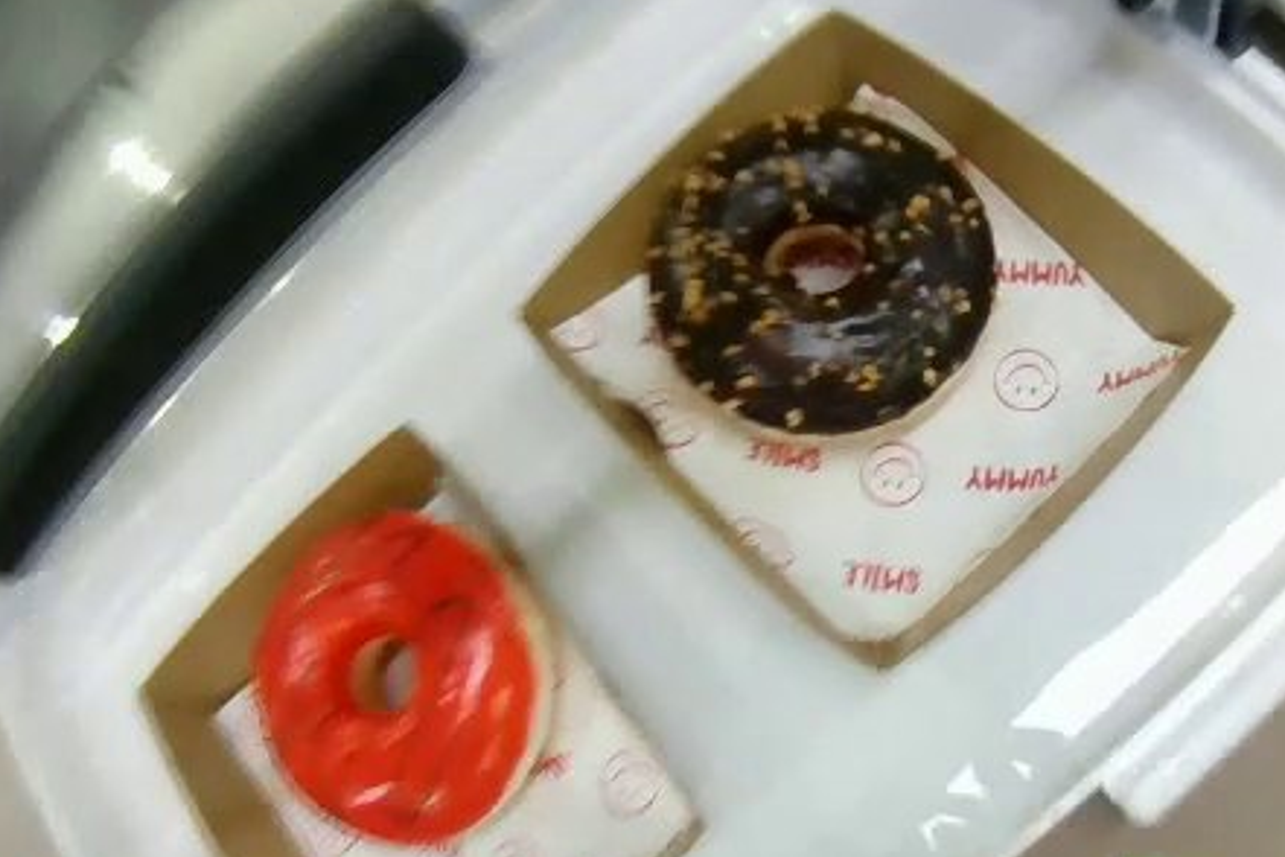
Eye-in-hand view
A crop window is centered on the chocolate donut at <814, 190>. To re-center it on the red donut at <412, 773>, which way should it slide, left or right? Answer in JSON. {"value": "left"}
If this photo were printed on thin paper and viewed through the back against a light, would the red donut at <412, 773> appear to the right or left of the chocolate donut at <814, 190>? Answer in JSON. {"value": "right"}
